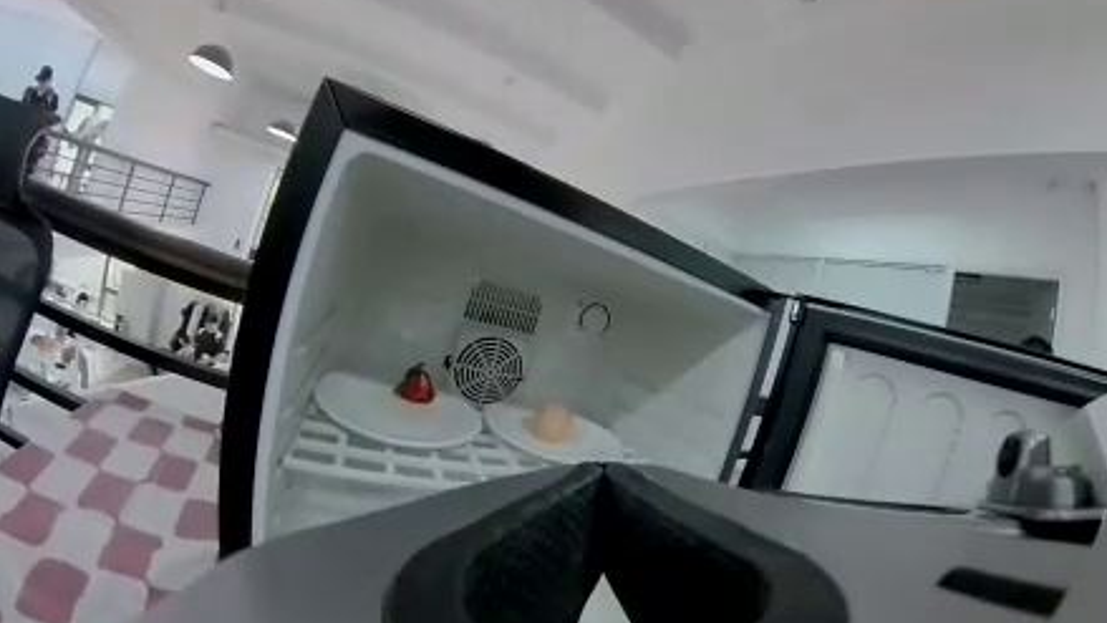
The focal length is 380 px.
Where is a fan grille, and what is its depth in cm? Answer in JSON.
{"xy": [487, 369], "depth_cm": 41.2}
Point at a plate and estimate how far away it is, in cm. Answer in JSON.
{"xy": [364, 407], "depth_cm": 28.3}
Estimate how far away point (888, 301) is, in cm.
265.5
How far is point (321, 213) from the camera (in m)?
0.16
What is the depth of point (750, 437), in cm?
33.9
